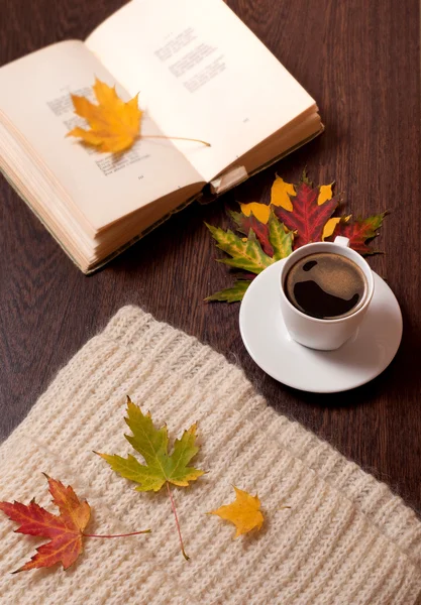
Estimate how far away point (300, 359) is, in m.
0.69
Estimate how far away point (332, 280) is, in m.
0.64
